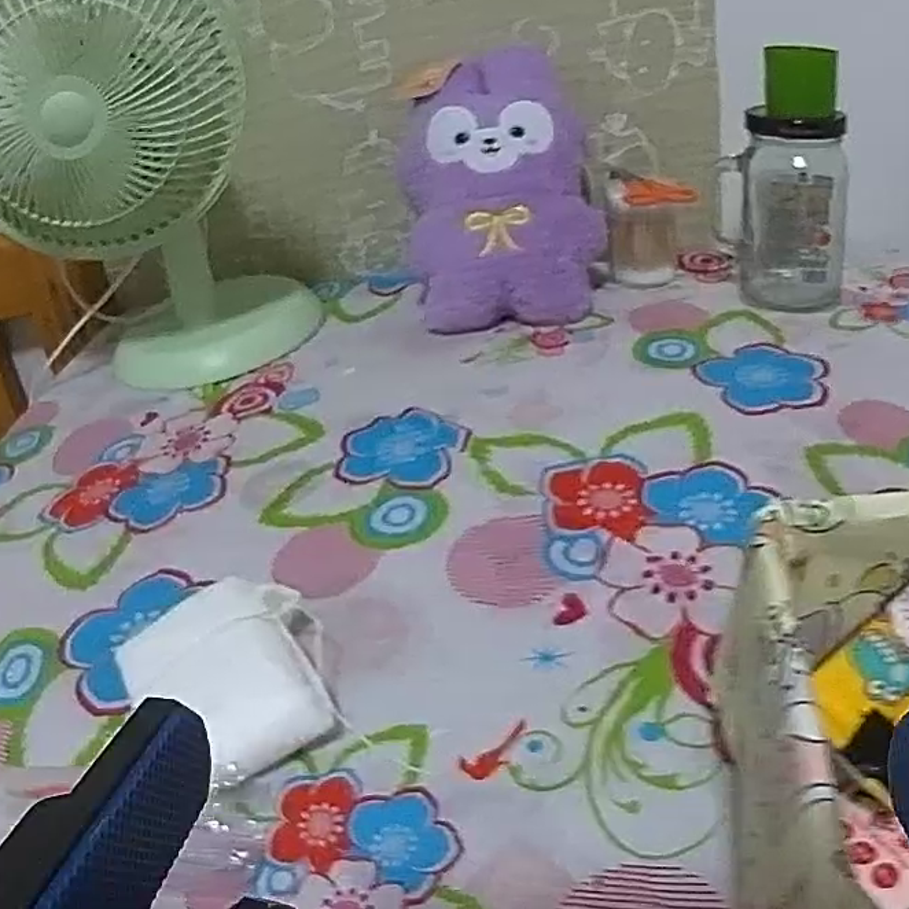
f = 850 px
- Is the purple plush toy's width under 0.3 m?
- yes
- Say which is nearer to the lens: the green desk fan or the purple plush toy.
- the green desk fan
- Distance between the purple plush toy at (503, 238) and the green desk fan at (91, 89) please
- about 0.29 m
